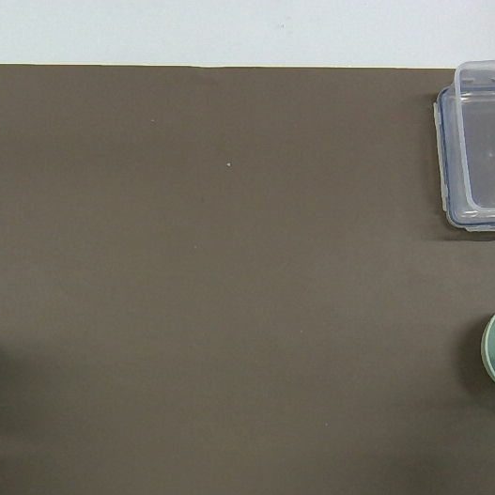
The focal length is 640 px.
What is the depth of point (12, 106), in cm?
89.3
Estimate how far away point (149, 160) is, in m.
0.888
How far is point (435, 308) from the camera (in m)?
0.865
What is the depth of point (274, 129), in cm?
88.9
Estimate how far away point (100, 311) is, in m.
0.863
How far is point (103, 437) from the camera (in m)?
0.845
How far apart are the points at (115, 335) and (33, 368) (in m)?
0.116
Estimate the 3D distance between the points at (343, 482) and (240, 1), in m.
0.684
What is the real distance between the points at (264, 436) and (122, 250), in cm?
31.4
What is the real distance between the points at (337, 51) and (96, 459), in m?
0.655
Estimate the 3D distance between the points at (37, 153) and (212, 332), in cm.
34.6
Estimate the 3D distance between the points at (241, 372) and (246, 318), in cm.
7.3
